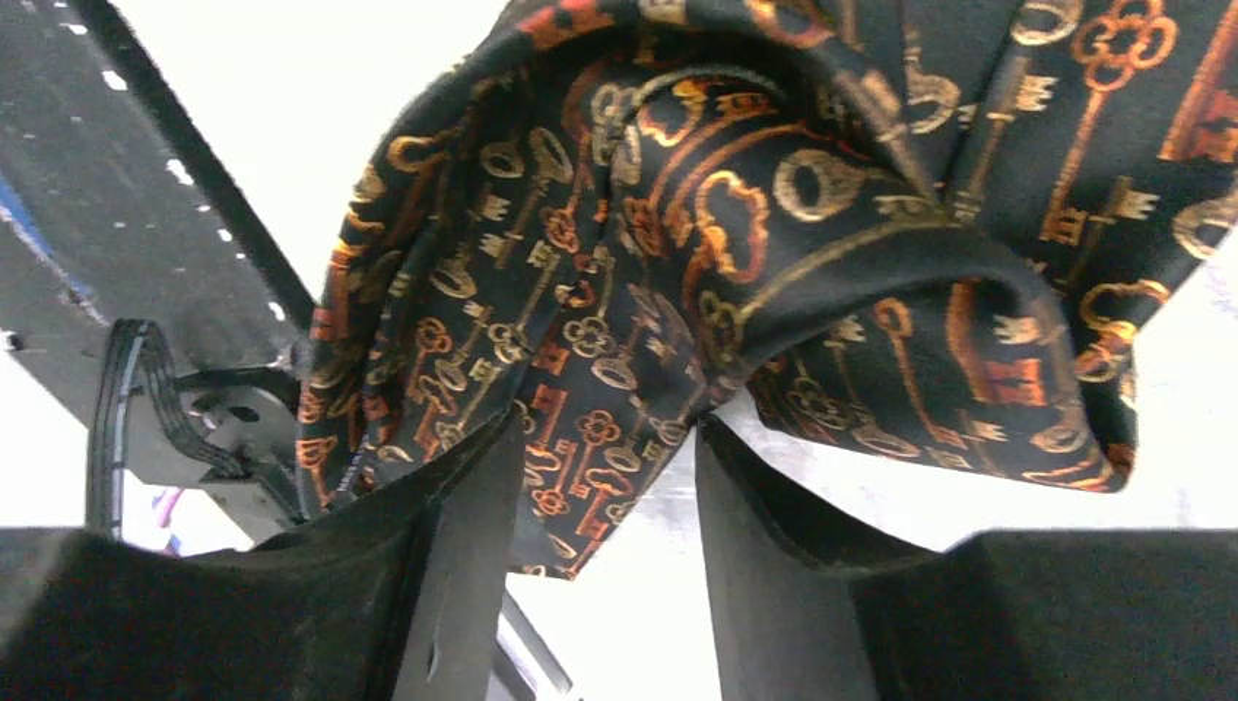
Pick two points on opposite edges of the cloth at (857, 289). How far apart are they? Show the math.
Physical size ≈ 13.1 cm
Edge pixels: (326, 289), (1173, 289)
Apparent size = 1173 − 326 = 847 px
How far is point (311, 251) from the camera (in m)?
0.149
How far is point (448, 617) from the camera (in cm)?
9.0
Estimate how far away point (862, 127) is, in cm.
8.0
